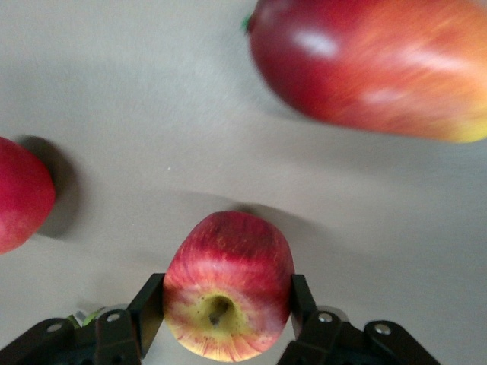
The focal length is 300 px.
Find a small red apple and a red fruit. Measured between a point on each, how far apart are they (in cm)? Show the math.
Small red apple: at (227, 279), depth ~ 13.0 cm
Red fruit: at (386, 66), depth ~ 11.4 cm
Gap across the image ~ 10.8 cm
Depth gap = 13.0 - 11.4 = 1.6 cm
Total distance = sqrt(gap across the image**2 + depth gap**2) = sqrt(10.8**2 + 1.6**2) = 10.9 cm
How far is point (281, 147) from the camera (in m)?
0.184
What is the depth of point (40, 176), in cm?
19.3
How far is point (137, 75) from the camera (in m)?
0.189
